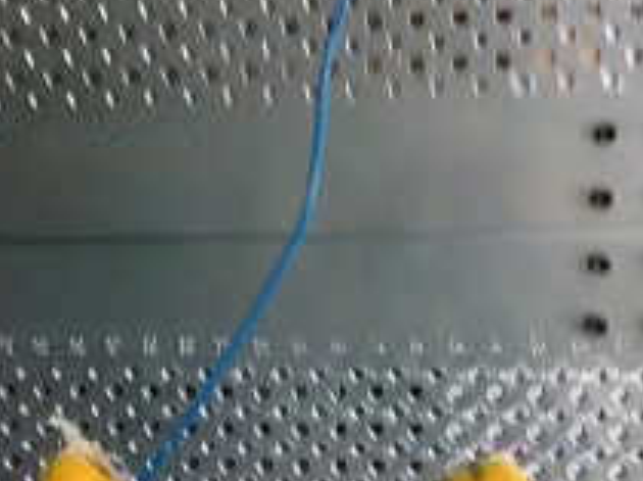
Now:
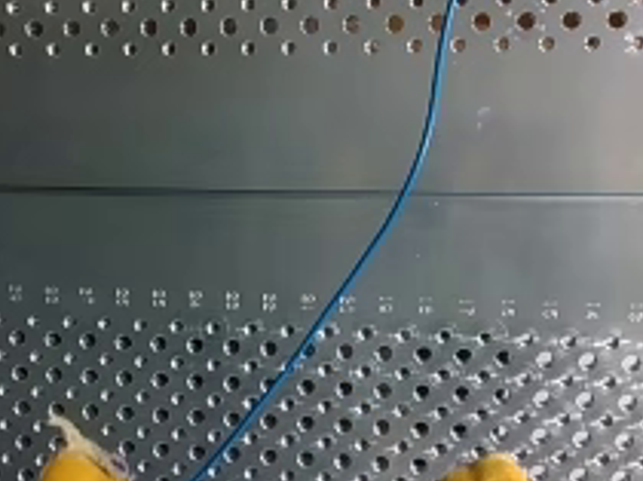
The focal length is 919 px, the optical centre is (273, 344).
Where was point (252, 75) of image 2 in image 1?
[156, 123]
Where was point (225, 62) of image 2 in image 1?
[129, 112]
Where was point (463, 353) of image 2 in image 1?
[377, 391]
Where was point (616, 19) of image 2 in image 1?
[502, 60]
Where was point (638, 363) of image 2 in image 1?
[543, 394]
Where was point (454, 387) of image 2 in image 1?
[370, 424]
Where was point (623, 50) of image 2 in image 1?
[509, 90]
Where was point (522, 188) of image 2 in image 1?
[422, 227]
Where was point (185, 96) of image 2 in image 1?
[92, 147]
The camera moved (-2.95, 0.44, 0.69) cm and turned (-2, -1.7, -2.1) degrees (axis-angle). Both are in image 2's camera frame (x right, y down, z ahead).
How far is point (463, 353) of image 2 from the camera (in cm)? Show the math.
Same point in image 1: (377, 391)
Lens distortion: small
Without the rotation = (377, 391) rotated by (2, 1.7, 2.1) degrees = (403, 363)
Disparity in x = 403 - 463 = -60 px
Pixels from centre = 403 - 273 = 130 px
Depth = (focal length * move right - pixels from centre * move ahead) / disparity = (919 * (-2.95) - 130 * 0.69) / (-60) = (-2711.05 - 89.7) / (-60) = -2800.75 / (-60) = 46.7 cm
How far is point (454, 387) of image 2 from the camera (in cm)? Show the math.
Same point in image 1: (370, 424)
Lens distortion: small
Without the rotation = (370, 424) rotated by (2, 1.7, 2.1) degrees = (395, 396)
Disparity in x = 395 - 454 = -59 px
Pixels from centre = 395 - 273 = 122 px
Depth = (focal length * move right - pixels from centre * move ahead) / disparity = (919 * (-2.95) - 122 * 0.69) / (-59) = (-2711.05 - 84.18) / (-59) = -2795.23 / (-59) = 47.4 cm
